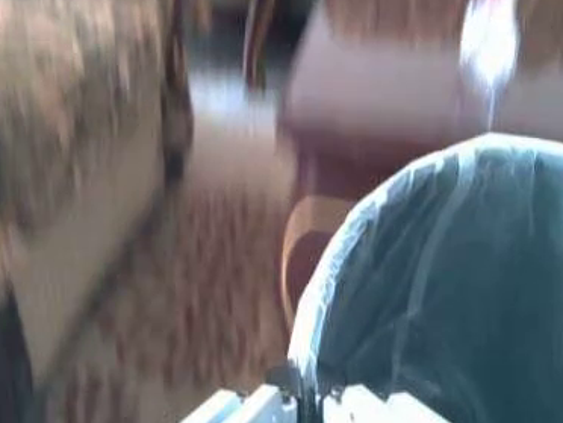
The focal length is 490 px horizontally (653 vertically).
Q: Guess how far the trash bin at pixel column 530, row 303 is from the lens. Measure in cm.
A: 26.2 centimetres
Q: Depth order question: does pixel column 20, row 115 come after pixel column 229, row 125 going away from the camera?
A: No
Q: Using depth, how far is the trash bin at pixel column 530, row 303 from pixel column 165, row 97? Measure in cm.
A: 103.7 centimetres
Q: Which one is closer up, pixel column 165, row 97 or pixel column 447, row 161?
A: Pixel column 447, row 161
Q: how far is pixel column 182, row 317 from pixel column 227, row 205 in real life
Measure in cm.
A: 40.1 centimetres
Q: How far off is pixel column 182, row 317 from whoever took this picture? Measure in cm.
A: 112.8 centimetres
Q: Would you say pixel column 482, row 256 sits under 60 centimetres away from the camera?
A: Yes
